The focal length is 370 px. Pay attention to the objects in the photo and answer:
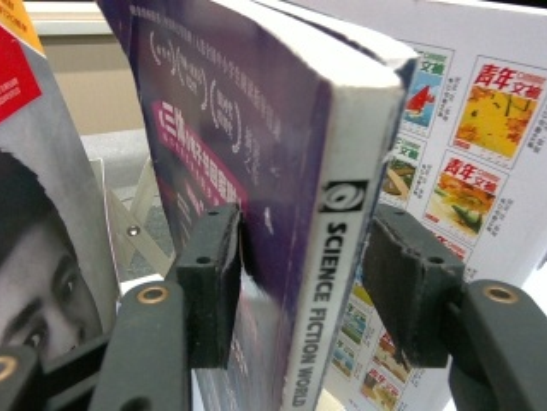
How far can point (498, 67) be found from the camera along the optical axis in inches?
4.89

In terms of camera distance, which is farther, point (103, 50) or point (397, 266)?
point (103, 50)

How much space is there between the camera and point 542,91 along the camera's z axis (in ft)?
0.384

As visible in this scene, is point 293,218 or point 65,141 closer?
point 293,218

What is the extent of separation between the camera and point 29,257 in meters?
0.156

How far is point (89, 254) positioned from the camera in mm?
212

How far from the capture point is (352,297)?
220mm

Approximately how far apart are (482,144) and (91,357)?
0.460ft

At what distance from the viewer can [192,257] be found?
0.075m

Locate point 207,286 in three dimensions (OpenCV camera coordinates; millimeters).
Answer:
(-13, 16, 72)

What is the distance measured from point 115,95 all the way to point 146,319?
1447 mm

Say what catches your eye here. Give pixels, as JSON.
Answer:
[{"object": "purple book", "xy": [253, 172]}]

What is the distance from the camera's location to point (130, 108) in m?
1.388

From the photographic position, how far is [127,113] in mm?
1394

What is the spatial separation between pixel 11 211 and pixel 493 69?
7.26 inches

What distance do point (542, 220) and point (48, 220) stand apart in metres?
0.205

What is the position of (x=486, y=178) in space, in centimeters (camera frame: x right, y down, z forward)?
(8.1, -1.0, 14.0)

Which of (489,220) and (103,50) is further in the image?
(103,50)
